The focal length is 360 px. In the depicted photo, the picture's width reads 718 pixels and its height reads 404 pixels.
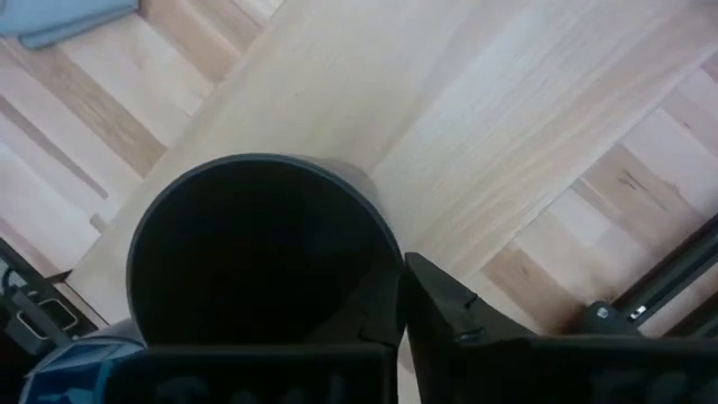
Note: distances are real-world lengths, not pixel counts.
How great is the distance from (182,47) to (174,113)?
0.227ft

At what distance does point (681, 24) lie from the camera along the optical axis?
7.51 inches

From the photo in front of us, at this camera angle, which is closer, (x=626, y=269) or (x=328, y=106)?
(x=328, y=106)

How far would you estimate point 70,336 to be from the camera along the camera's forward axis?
0.420m

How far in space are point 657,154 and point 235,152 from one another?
367mm

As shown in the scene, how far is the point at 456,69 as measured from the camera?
8.24 inches

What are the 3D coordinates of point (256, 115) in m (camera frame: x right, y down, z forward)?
(-0.066, -0.056, 0.229)

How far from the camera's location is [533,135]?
8.20 inches

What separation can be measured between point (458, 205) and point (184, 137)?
180 mm

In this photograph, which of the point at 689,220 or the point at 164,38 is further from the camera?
the point at 164,38

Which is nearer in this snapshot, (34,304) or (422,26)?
(422,26)

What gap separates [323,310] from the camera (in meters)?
0.161

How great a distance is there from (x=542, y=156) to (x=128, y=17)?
0.430 m

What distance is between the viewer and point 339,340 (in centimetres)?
5.9

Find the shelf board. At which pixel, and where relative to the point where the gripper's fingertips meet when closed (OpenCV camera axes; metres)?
(450,101), offset (0.042, -0.078, 0.103)

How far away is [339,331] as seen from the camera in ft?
0.203

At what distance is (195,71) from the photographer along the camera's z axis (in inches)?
15.06

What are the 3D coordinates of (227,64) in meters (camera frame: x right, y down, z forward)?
(-0.138, -0.145, 0.377)
